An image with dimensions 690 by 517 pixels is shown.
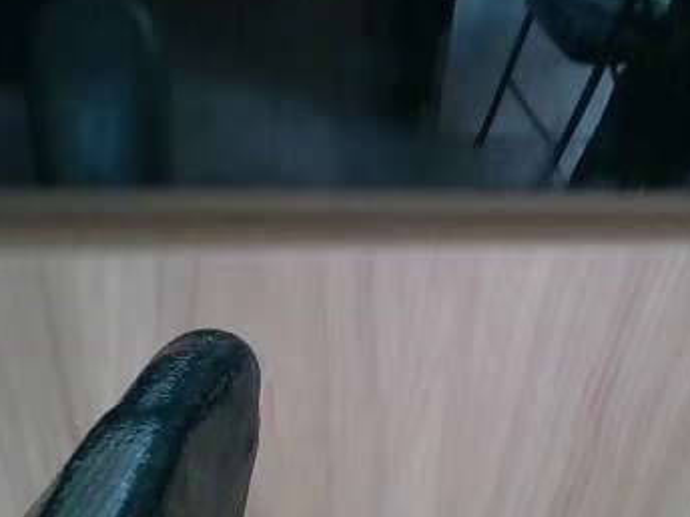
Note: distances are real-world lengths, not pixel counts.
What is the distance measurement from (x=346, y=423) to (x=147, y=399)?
22.5cm

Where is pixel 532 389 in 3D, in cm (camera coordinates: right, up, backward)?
(7.0, -4.9, -29.7)

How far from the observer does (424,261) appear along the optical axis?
0.25 metres

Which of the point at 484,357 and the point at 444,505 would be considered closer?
the point at 484,357

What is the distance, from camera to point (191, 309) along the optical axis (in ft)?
0.83

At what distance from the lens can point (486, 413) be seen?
0.30 meters

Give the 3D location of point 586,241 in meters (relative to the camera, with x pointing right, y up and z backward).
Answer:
(0.078, 0.006, -0.255)

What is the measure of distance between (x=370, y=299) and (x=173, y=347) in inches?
6.67

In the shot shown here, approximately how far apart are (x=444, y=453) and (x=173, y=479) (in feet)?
0.85

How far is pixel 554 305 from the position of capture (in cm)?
27.2

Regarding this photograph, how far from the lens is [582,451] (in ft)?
1.06

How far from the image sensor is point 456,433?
307mm

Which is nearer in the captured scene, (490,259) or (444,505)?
(490,259)

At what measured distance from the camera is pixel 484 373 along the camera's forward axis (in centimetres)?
28.8

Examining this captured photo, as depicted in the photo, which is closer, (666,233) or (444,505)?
(666,233)

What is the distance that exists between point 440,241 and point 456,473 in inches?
4.64

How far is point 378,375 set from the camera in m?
0.28

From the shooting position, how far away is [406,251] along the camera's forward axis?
0.25 metres

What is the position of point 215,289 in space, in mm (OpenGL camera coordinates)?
(-39, -10, -251)

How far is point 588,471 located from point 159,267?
202 mm

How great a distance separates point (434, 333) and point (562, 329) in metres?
0.05
